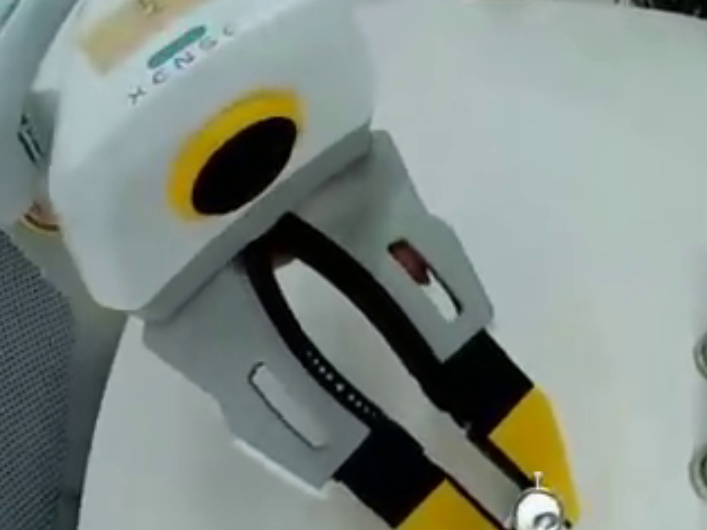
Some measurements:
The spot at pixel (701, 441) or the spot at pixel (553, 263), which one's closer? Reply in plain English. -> I'd say the spot at pixel (701, 441).
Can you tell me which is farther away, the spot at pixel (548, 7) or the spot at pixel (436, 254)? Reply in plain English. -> That's the spot at pixel (548, 7).
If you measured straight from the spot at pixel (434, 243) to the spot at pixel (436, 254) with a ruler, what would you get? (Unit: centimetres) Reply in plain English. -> Approximately 0.3 centimetres.
